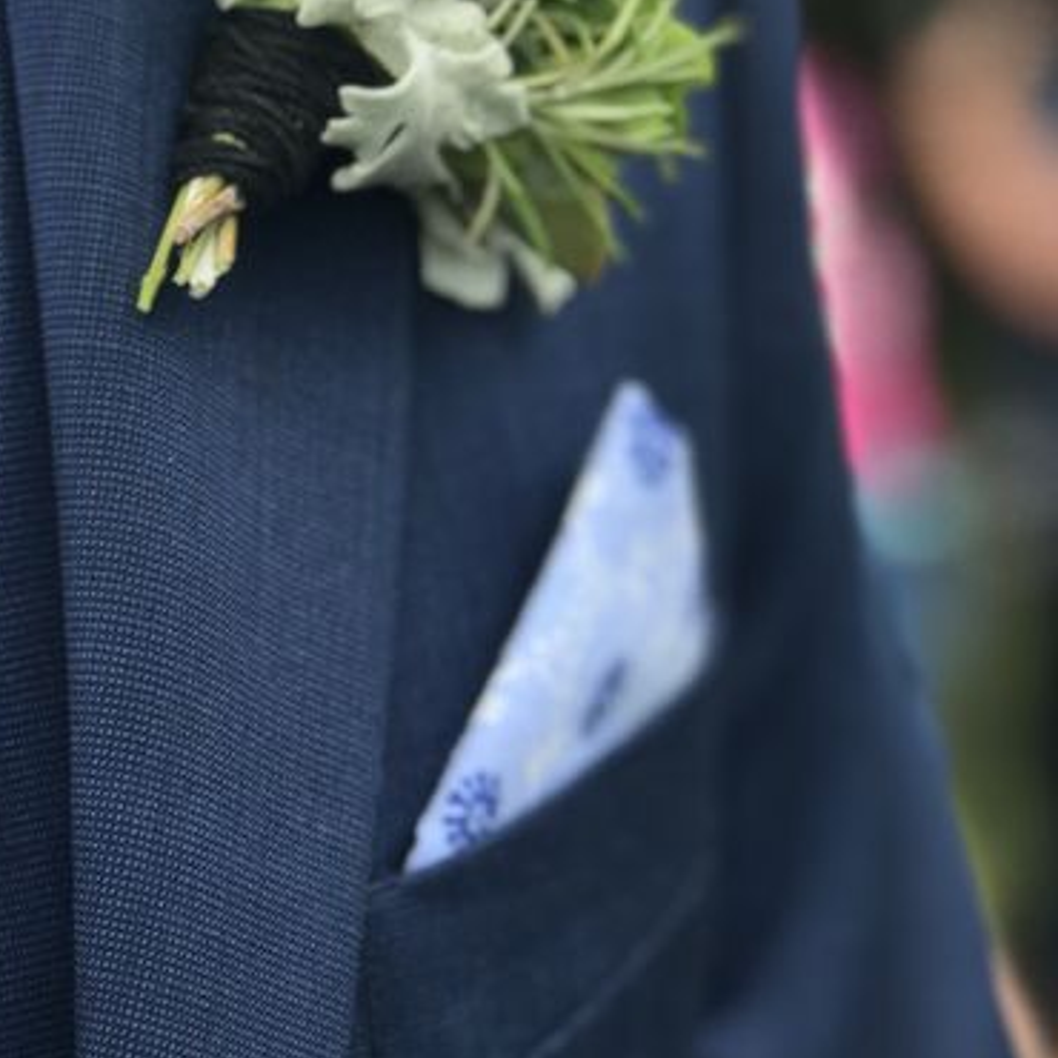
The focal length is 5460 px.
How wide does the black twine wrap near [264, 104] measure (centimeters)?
1.8cm

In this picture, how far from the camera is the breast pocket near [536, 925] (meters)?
0.653m

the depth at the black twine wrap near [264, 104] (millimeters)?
640mm

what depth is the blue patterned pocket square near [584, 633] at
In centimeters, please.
66.5cm

